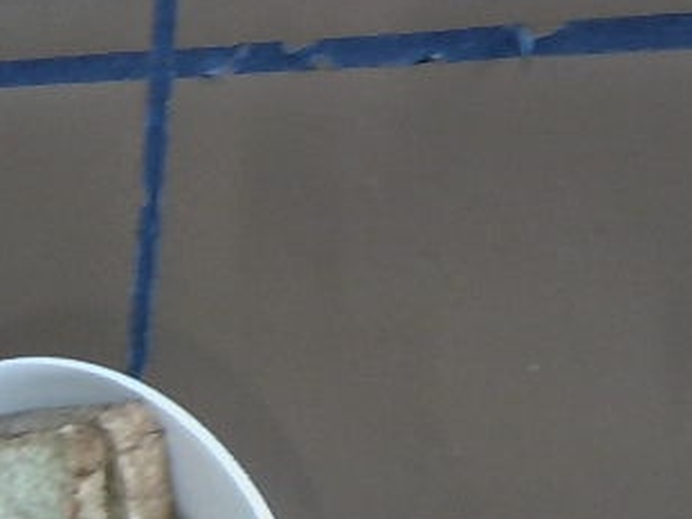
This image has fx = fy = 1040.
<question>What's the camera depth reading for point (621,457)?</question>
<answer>0.27 m.</answer>
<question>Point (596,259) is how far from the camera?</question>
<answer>0.28 m.</answer>
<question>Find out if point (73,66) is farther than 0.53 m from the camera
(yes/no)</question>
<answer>No.</answer>
